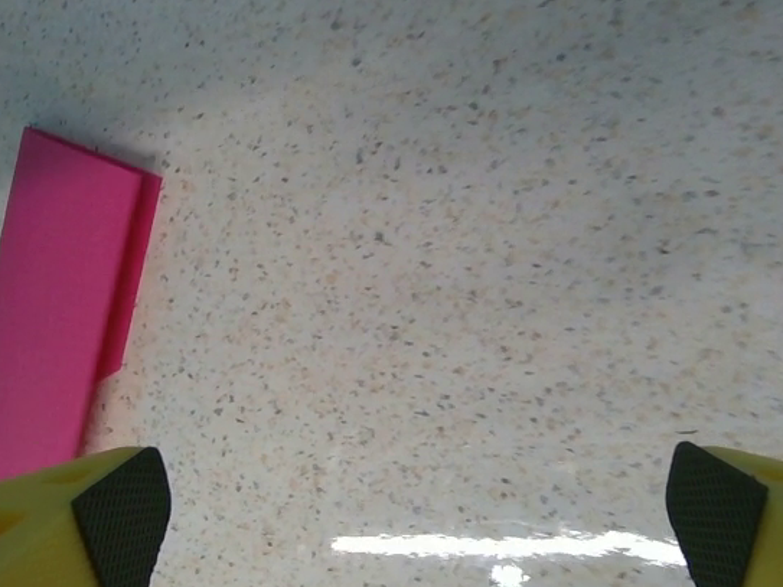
From the tips of the fingers, how far forward along the approach axis is the folded paper at (51, 303)? -> 6.7 in.
